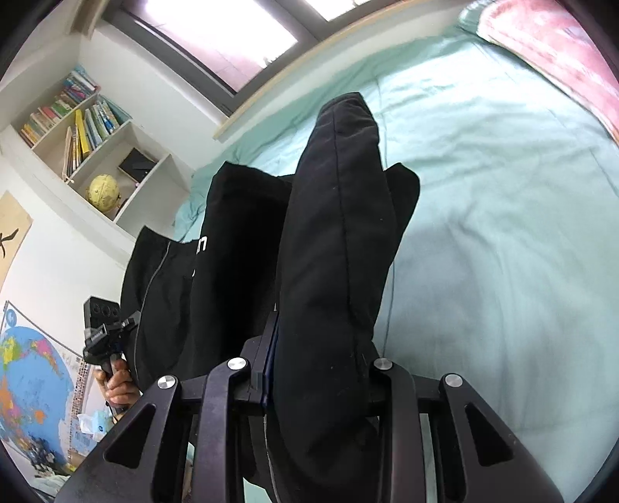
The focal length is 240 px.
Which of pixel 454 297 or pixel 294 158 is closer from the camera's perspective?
pixel 454 297

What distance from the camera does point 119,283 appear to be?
92.3 centimetres

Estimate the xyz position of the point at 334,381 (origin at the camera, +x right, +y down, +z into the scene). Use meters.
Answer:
(0.007, 0.037, 0.063)

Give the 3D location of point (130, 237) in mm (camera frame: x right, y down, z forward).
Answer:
(-829, -92, 873)

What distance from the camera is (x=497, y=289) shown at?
178mm

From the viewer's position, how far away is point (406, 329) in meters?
0.229

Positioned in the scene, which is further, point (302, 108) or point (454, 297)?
point (302, 108)

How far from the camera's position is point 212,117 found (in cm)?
91.8

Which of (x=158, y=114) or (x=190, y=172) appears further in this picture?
(x=190, y=172)

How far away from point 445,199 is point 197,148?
118.5 centimetres

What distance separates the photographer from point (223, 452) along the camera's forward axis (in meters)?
0.038

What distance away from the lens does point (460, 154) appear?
28.9 cm

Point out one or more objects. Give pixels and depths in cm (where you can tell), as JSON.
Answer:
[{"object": "globe", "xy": [103, 190]}, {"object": "pink quilt", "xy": [561, 50]}, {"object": "pale green cover", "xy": [503, 232], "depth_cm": 19.8}]

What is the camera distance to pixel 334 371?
65 mm

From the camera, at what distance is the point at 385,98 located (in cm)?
51.2

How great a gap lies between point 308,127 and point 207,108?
1.909ft

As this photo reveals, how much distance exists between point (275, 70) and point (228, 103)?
0.962ft
